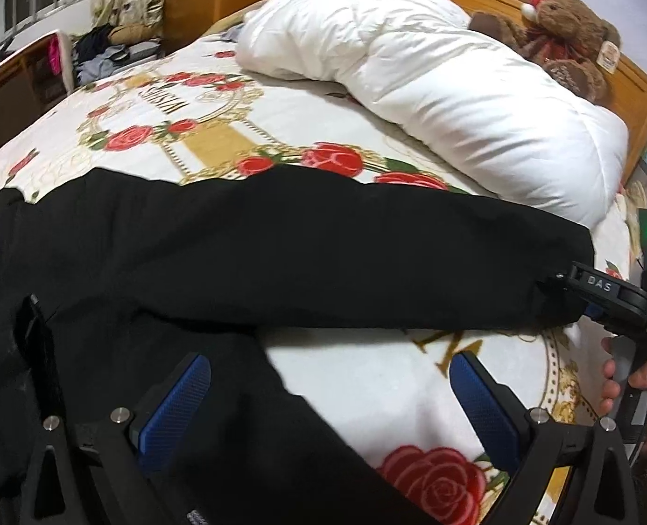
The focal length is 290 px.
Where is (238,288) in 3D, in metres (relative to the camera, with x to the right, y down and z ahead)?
(-0.055, 0.017, 0.179)

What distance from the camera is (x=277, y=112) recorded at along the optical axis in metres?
0.448

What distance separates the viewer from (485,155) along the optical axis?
1.007 ft

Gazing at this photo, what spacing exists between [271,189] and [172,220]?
0.085m

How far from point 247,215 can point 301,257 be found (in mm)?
56

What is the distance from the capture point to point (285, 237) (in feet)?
0.663

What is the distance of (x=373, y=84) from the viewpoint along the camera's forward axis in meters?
0.377

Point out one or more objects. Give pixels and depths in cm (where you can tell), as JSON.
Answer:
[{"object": "large black garment", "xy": [285, 252], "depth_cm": 19.6}, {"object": "bulky white duvet", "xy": [425, 89], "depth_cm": 32.4}, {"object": "wooden desk", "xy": [6, 84]}, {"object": "wooden headboard", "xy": [640, 102]}, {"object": "rose-patterned bedspread", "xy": [370, 383], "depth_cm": 19.3}, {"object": "brown teddy bear", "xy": [571, 29]}]

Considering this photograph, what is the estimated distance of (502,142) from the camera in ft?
0.919

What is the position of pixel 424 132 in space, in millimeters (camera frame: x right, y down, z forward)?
(146, -190, 368)

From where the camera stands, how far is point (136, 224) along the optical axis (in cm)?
20.7

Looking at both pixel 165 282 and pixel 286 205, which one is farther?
pixel 286 205

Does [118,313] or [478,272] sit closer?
[118,313]

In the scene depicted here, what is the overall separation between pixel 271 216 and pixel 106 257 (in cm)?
14.3

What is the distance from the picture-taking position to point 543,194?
0.263 meters

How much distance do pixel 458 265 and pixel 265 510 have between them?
0.212 metres

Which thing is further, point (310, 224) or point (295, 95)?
point (295, 95)

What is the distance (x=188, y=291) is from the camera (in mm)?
172
